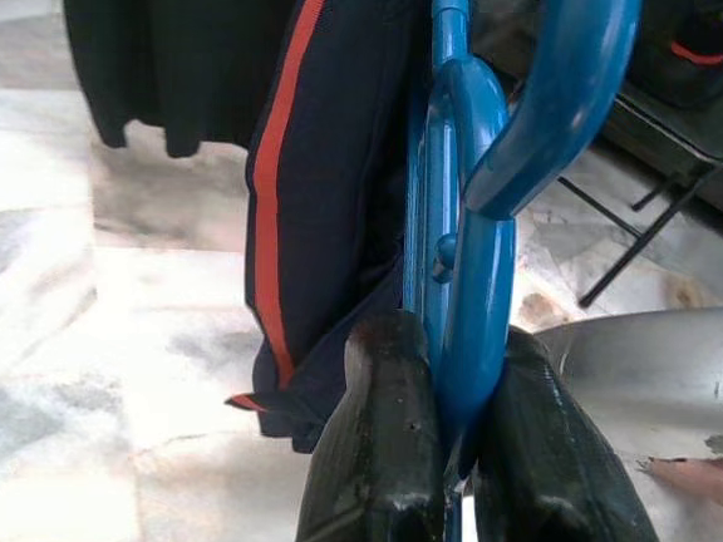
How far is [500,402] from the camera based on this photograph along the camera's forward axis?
0.066 m

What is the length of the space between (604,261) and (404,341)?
4.604 feet

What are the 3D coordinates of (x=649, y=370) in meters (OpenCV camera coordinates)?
(0.177, 0.061, 0.305)

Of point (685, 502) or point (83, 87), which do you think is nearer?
point (83, 87)

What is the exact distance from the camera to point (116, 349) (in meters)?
0.833

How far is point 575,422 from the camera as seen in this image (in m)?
0.062

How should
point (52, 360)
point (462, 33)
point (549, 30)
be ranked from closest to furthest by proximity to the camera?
point (549, 30) < point (462, 33) < point (52, 360)

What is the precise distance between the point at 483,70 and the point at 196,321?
86.1 cm

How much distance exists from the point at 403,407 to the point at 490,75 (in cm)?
6.5

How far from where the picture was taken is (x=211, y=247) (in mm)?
974

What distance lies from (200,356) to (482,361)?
2.791ft

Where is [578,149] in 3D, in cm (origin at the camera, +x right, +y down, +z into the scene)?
(2.7, -1.5, 6.2)

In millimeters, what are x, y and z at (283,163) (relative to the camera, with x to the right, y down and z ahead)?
(-30, -41, 198)

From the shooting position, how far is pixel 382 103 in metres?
0.170

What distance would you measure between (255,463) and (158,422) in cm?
16.1

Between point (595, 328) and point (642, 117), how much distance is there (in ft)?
2.446

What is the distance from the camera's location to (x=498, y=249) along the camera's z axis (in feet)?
0.209

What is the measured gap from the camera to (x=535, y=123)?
0.202ft

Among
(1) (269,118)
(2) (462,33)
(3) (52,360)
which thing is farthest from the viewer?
(3) (52,360)

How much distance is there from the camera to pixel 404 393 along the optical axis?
0.215 feet

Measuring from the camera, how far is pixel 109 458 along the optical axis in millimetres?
744

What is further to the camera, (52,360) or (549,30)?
(52,360)

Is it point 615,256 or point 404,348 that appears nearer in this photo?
point 404,348
